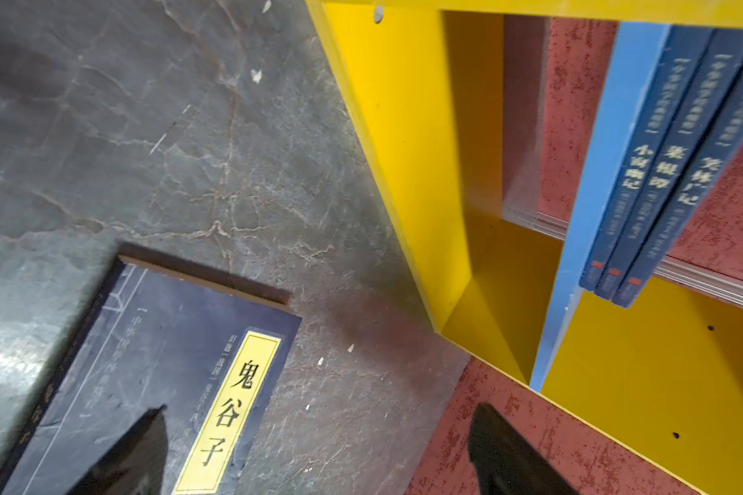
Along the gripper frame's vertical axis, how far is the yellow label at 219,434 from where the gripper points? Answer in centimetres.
13 centimetres down

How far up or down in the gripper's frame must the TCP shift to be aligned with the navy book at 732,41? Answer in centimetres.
8 centimetres up

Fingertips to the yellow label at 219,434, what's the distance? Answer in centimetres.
16 centimetres

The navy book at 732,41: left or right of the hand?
right

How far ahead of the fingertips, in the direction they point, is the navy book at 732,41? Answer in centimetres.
6 centimetres

